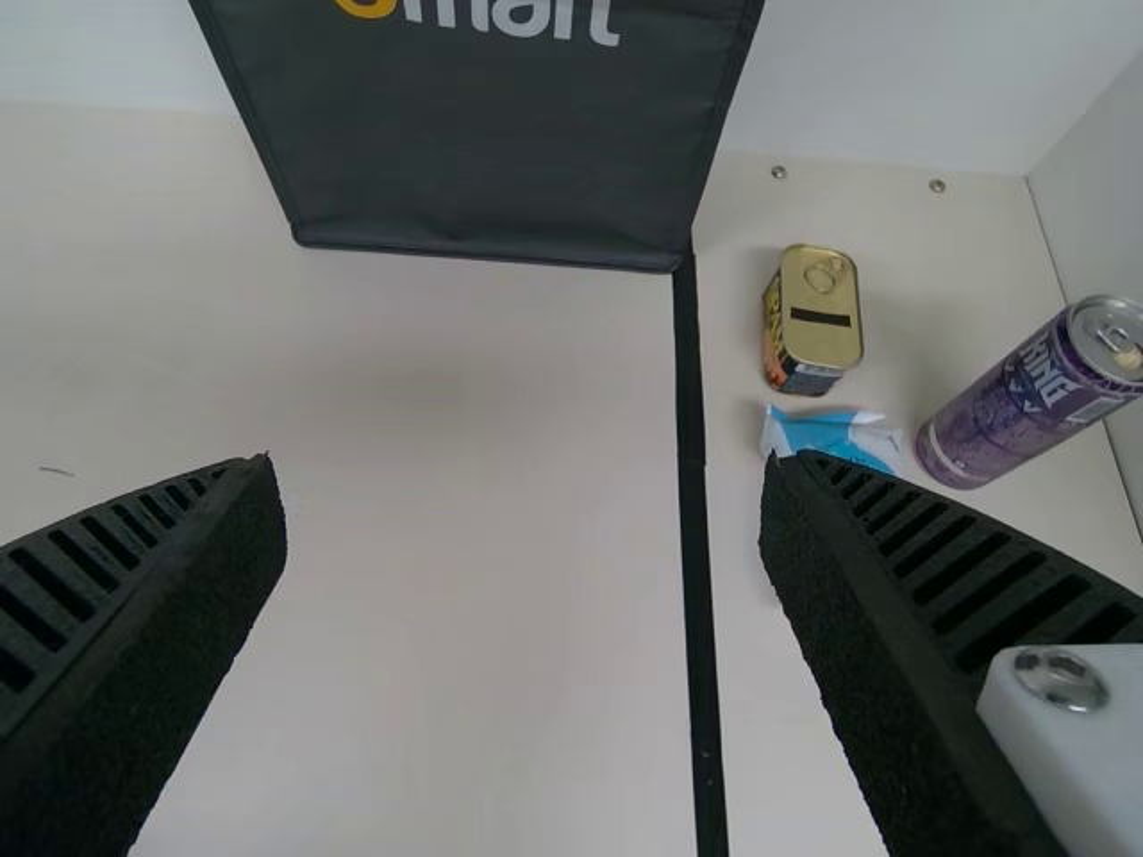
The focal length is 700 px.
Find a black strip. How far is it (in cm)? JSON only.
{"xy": [699, 538], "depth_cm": 45.1}
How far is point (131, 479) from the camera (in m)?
0.44
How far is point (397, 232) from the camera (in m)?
0.52
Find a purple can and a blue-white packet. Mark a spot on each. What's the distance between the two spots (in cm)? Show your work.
Purple can: at (1034, 391), depth ≈ 37.9 cm
Blue-white packet: at (834, 436), depth ≈ 43.7 cm
Offset in the image plane ≈ 9.2 cm
Depth offset = 43.7 - 37.9 = 5.8 cm
Straight-line distance = √(offset in the image plane² + depth offset²) = √(9.2² + 5.8²) = 10.9 cm
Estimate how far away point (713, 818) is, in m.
0.38
